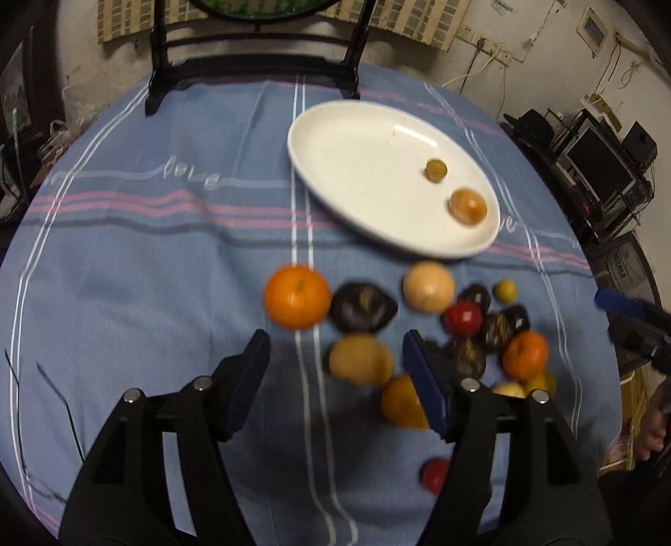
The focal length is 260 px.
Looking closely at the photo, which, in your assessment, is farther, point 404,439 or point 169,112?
point 169,112

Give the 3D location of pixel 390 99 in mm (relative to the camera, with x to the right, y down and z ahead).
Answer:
(102, -310, 400)

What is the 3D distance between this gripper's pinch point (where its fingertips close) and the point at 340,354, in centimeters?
2.5

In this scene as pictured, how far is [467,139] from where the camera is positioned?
38.4cm

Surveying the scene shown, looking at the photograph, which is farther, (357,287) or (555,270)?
(555,270)

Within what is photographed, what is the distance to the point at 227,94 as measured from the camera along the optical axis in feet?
1.036

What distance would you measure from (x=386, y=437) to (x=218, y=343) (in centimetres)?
13.2

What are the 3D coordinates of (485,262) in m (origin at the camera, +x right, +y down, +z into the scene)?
(0.165, -0.004, 0.251)

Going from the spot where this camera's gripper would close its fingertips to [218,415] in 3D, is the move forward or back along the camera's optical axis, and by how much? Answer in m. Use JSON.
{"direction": "back", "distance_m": 0.069}

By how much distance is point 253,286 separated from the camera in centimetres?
18.3

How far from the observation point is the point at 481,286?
210 mm

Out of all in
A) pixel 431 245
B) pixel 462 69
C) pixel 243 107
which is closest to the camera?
pixel 431 245

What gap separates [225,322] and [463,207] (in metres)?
0.252

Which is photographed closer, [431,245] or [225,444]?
[225,444]

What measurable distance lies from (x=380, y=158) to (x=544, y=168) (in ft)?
3.571

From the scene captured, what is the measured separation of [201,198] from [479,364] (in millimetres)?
277

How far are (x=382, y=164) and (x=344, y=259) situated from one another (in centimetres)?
14.5

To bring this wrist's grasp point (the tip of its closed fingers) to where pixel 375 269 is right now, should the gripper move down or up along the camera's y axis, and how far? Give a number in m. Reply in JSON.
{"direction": "up", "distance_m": 0.032}

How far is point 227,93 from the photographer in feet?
1.052

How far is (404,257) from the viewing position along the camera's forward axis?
23.0 cm

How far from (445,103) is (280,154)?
428 millimetres

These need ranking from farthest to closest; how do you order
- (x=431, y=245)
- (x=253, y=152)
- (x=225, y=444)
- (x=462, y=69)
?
1. (x=462, y=69)
2. (x=253, y=152)
3. (x=431, y=245)
4. (x=225, y=444)

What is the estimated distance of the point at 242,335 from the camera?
0.534 ft

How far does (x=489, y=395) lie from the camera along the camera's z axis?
0.215ft

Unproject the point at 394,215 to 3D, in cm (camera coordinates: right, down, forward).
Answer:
(5.8, -5.0, 24.6)

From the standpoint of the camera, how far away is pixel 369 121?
1.044ft

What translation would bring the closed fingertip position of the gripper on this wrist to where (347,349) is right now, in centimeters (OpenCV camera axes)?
(0.7, 1.5, 1.8)
